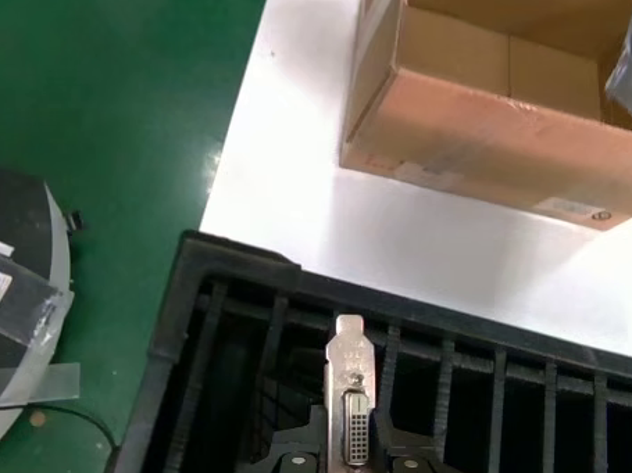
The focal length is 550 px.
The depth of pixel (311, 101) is 554 mm.
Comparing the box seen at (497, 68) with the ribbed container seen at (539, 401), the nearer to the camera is the ribbed container.
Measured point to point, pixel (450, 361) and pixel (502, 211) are 243 mm apart.
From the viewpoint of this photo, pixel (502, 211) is 563 mm away.
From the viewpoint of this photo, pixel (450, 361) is 373 mm away.
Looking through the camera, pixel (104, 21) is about 1324 mm away.
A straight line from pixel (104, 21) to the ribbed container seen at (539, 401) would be 1329 mm long.
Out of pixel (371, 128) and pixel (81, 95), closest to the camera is pixel (371, 128).
